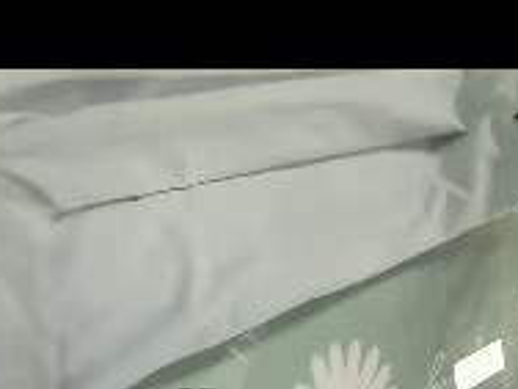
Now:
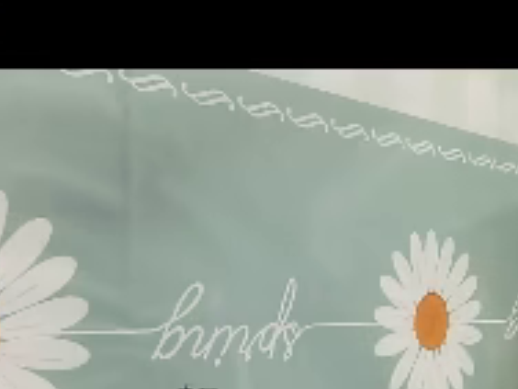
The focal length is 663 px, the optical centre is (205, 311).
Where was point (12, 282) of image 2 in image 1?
out of view
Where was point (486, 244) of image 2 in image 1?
[403, 334]
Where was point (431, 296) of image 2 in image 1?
out of view
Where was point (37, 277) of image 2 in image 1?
out of view
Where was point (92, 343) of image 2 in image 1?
out of view
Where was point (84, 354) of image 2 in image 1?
out of view
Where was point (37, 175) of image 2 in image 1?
out of view
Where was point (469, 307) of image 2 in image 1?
out of view
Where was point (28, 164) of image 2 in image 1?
out of view
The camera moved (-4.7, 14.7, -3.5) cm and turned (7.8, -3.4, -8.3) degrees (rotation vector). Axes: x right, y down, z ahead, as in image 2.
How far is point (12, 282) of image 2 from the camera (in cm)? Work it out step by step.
In image 1: out of view, so can't triangulate
Estimated depth ≈ 26.7 cm
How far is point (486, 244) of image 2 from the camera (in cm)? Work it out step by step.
In image 1: (403, 334)
Lens distortion: small
Corrected for the turn = (403, 334) rotated by (-7.8, 3.4, 8.3) degrees = (438, 459)
Shift in y = 459 - 244 = 215 px
Pixels from centre = 459 - 311 = 148 px
Depth = (focal length · move down - pixels from centre · move ahead) / shift = (663 · 14.7 - 148 · (-3.5)) / 215 = (9746.1 - (-518)) / 215 = 10264.1 / 215 = 47.7 cm
